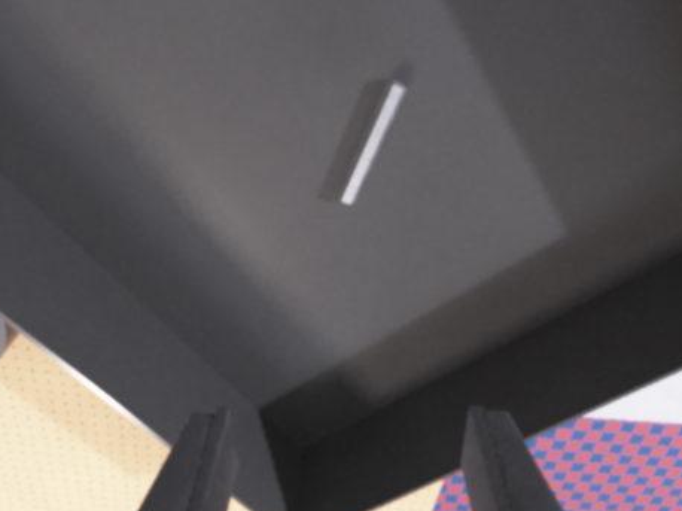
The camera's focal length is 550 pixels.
Left or right: which way must the jaws travel to line up with the driver bit?
=> right
how much further does the gripper need to advance to be level with the driver bit
Use centimeters.
=> 18.6 cm
Give the lateral move that would center the gripper on the bin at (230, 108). Use centimeters.
=> left by 5.5 cm
How far must the jaws travel forward to reach the level of the bin? Use centimeters.
=> 19.2 cm
